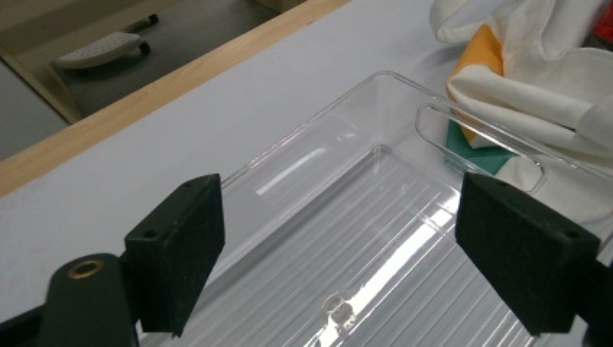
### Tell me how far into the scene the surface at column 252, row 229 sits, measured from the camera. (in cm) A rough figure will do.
25 cm

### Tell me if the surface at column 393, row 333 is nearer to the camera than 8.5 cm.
no

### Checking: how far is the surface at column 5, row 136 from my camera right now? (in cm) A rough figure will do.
112 cm

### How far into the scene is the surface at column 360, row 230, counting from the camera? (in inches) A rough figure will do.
9 in

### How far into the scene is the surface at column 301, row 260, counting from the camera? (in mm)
226 mm

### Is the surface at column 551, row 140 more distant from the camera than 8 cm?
yes

